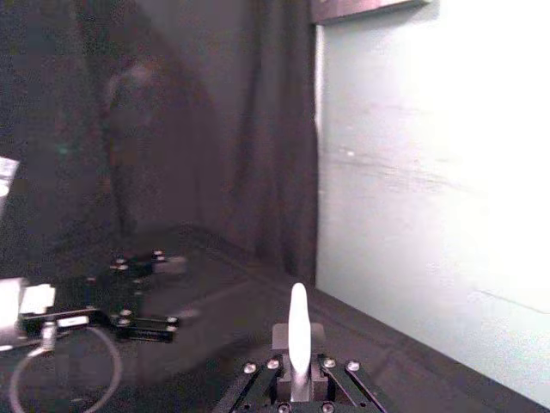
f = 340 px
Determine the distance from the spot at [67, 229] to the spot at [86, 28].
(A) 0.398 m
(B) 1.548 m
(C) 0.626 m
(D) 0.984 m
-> (A) 0.398 m
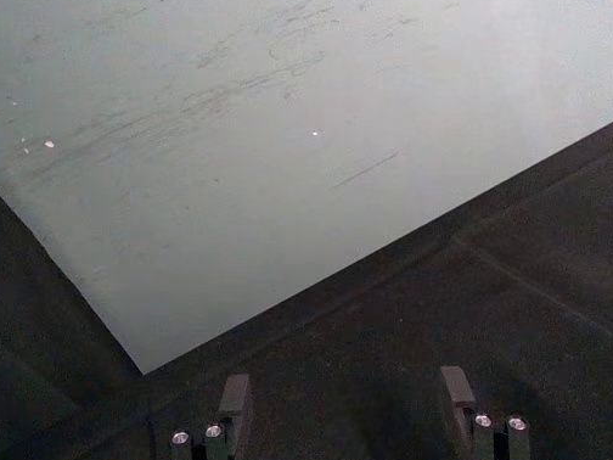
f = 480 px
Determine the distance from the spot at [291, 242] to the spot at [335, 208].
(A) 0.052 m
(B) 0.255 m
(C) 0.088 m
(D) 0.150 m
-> (C) 0.088 m
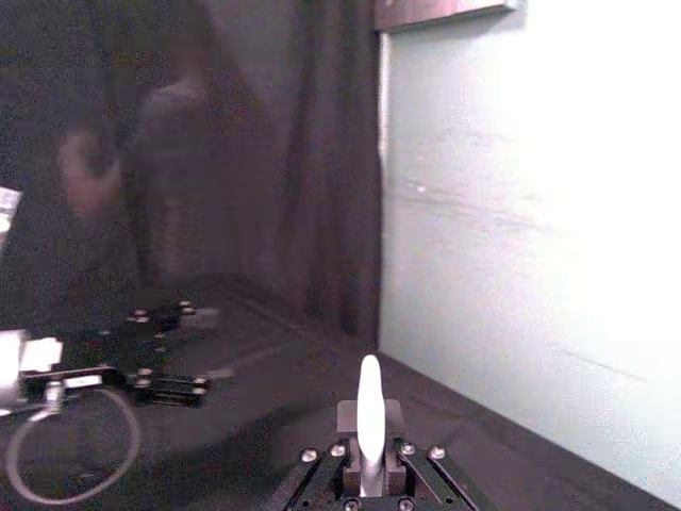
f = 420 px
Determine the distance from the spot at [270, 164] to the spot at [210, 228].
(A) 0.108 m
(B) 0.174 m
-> (B) 0.174 m
